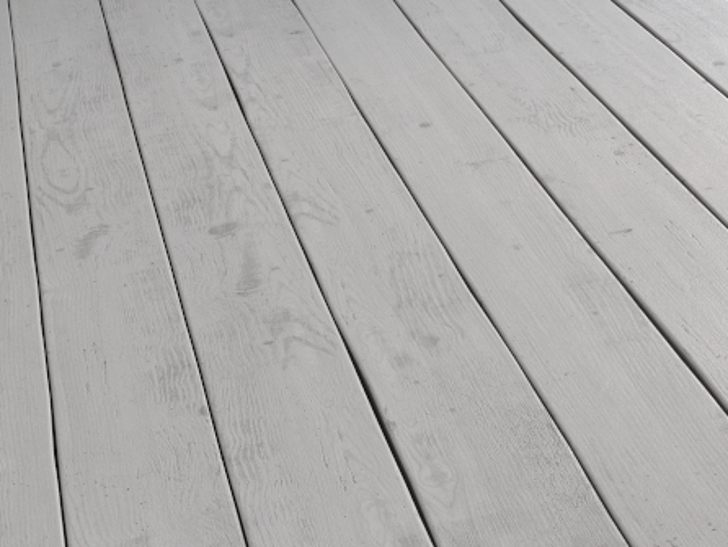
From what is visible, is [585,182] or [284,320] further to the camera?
[585,182]

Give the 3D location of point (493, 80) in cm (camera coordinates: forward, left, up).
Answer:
(230, -21, 31)

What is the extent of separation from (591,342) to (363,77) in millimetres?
826

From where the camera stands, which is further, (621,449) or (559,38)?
(559,38)

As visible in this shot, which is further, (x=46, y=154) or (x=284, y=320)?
(x=46, y=154)

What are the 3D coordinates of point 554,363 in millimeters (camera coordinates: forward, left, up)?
(1634, -211, -100)

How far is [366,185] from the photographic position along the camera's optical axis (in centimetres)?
202

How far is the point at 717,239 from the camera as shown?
6.03 feet

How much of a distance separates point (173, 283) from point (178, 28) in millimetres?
875

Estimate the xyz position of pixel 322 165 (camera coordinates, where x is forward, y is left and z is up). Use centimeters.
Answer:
(208, 6, 16)

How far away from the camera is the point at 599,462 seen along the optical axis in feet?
4.87

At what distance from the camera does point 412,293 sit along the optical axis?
5.83 feet

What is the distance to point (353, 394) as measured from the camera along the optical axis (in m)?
1.61

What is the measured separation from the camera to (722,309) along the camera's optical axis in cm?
170

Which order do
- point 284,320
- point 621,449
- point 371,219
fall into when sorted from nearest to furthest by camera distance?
point 621,449, point 284,320, point 371,219

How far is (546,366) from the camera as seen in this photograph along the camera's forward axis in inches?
64.2

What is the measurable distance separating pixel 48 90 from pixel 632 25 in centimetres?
99

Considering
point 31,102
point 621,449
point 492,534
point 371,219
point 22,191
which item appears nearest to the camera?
point 492,534

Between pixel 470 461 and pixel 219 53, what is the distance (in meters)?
1.19

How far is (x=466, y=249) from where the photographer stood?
1858 mm

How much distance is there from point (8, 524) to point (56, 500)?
55 millimetres

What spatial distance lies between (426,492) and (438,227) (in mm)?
531

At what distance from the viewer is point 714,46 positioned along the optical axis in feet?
7.70
